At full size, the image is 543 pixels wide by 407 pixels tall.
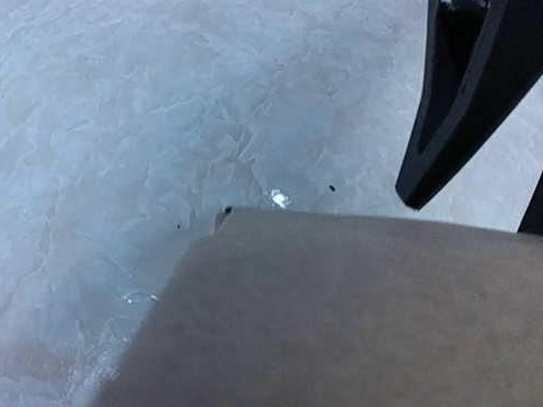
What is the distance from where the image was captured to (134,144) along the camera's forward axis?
0.241 meters

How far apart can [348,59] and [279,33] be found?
0.062m

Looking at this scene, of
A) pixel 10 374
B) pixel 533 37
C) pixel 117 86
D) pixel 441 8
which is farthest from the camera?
pixel 117 86

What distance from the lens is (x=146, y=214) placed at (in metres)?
0.220

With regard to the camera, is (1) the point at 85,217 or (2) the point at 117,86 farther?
(2) the point at 117,86

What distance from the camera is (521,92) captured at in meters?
0.081

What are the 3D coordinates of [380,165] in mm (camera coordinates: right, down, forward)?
(74, -26, 255)

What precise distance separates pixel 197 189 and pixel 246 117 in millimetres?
64

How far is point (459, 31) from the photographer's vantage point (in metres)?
0.110

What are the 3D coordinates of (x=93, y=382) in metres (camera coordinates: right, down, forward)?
(-0.092, 0.092, 0.173)

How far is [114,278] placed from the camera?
20.0cm

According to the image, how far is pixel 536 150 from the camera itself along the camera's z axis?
287 millimetres

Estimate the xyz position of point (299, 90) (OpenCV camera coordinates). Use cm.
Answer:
(2.0, -8.3, 27.9)

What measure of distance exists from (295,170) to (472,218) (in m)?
0.127

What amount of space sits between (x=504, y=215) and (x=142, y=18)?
0.335 metres

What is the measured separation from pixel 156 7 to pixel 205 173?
186mm

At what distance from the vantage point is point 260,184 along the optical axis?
238mm

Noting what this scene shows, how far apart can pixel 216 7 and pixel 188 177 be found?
18.1 cm

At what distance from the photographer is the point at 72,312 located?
0.188 m

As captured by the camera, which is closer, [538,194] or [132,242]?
[538,194]

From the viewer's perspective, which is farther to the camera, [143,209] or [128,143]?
[128,143]

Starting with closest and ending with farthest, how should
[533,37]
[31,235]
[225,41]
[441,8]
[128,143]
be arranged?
[533,37] → [441,8] → [31,235] → [128,143] → [225,41]

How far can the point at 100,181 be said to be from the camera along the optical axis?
226 millimetres
